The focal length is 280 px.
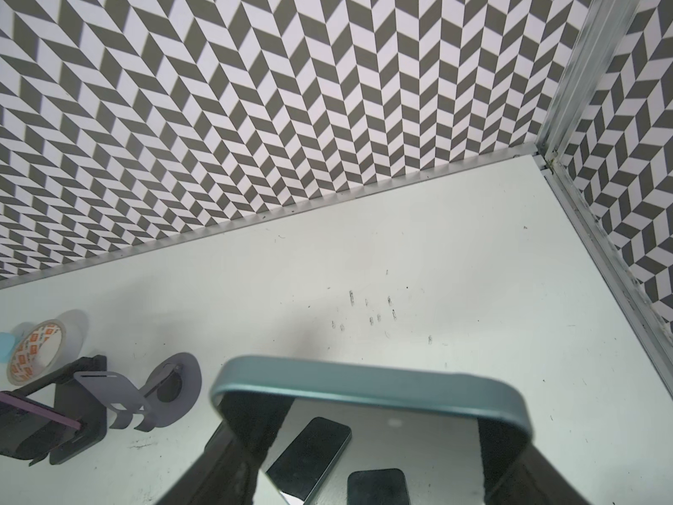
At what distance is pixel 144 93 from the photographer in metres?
0.349

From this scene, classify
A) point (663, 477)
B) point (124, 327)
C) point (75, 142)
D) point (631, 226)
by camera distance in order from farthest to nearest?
point (124, 327) > point (75, 142) > point (631, 226) > point (663, 477)

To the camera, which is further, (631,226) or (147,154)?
(147,154)

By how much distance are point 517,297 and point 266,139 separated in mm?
385

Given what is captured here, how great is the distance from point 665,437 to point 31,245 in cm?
90.3

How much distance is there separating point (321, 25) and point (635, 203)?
0.415 metres

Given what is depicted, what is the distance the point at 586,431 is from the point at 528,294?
5.59 inches

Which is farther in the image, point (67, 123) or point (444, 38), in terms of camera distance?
point (67, 123)

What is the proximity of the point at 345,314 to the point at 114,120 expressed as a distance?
1.195ft

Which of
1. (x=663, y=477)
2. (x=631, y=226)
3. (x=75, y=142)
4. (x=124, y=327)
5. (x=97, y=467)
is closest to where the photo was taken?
(x=663, y=477)

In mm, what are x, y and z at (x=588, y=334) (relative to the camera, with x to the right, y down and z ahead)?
(287, 87, 294)

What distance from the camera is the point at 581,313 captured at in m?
0.306

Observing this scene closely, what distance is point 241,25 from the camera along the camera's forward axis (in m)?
0.302

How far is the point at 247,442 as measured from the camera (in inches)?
3.03

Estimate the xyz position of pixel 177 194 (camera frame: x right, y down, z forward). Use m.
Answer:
(-0.249, -0.084, 0.471)

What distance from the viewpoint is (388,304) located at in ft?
1.202

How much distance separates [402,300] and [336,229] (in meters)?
0.153

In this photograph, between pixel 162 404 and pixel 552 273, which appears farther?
pixel 162 404

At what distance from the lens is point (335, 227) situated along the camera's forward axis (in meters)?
0.451

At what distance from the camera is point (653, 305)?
31.2cm

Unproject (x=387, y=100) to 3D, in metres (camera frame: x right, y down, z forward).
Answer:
(0.070, -0.185, 0.370)

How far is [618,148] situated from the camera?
326 millimetres

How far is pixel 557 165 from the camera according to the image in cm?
42.5
